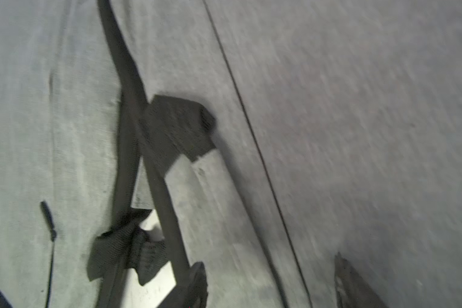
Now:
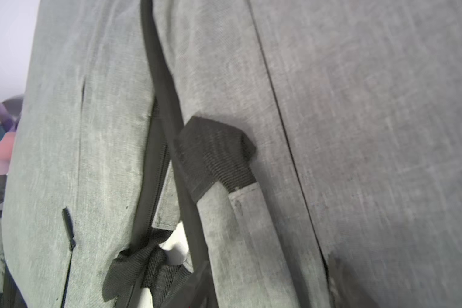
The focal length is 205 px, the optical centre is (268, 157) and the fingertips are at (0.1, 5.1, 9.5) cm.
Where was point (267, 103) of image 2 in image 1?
[222, 76]
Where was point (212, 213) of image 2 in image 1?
[179, 184]
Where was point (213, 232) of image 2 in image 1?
[182, 202]
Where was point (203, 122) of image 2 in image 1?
[164, 100]
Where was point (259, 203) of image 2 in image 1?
[220, 167]
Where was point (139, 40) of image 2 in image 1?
[101, 29]
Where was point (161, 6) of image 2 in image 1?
out of view
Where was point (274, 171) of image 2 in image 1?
[233, 137]
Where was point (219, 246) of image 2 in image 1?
[188, 215]
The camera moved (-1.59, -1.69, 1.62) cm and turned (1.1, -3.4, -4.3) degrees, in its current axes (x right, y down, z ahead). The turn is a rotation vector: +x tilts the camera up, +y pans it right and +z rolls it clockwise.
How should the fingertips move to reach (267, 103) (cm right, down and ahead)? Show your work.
Same point in image 1: (222, 76)
Lens distortion: small
With the camera's turn undone = (222, 76) rotated by (-1.1, 3.4, 4.3) degrees = (241, 79)
Disparity in x = 241 − 267 = -26 px
Pixels from centre = 241 − 268 = -27 px
Depth = (focal length × move right − pixels from centre × move ahead) / disparity = (205 × (-1.59) − (-27) × 1.62) / (-26) = (-325.95 − (-43.74)) / (-26) = -282.21 / (-26) = 10.9 cm
Right of the camera ≈ 0.0 cm
Down from the camera ≈ -2.7 cm
From the fingertips = (right, down, depth) − fingertips = (0.0, -2.7, 10.9) − (0.1, 5.1, 9.5) = (-0.1, -7.8, 1.4) cm
Between the fingers? no
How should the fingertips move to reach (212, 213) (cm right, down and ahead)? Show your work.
Same point in image 1: (179, 184)
Lens distortion: small, but non-square pixels can throw off triangulation
Estimated depth ≈ 10.8 cm
Right of the camera ≈ -2.9 cm
Down from the camera ≈ 2.8 cm
From the fingertips = (right, down, depth) − fingertips = (-2.9, 2.8, 10.8) − (0.1, 5.1, 9.5) = (-3.0, -2.3, 1.3) cm
Between the fingers? no
